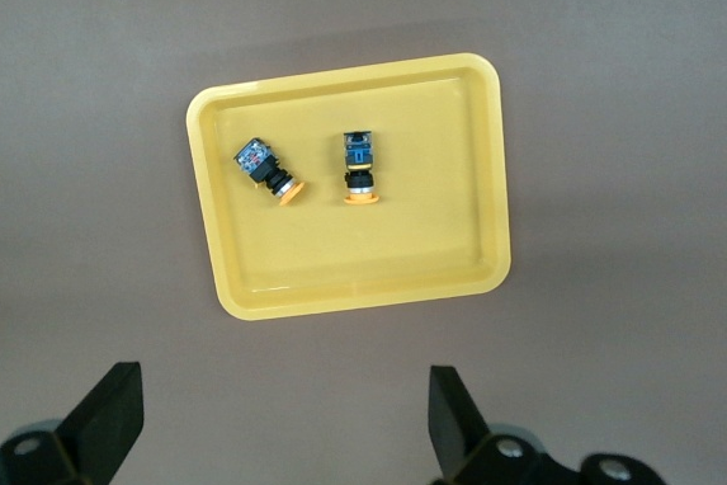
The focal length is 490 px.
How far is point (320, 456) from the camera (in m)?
0.622
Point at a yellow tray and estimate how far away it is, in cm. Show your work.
Pixel: (480, 272)
Edge pixels: (202, 208), (505, 168)
Apparent size = √((505 − 202)² + (208 − 168)²) = 306 px
Physical size ≈ 33.2 cm
Depth = focal length × physical size / apparent size = 490 × 33.2 / 306 = 53.2 cm
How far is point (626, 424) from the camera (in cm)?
60.2
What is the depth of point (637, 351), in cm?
58.5
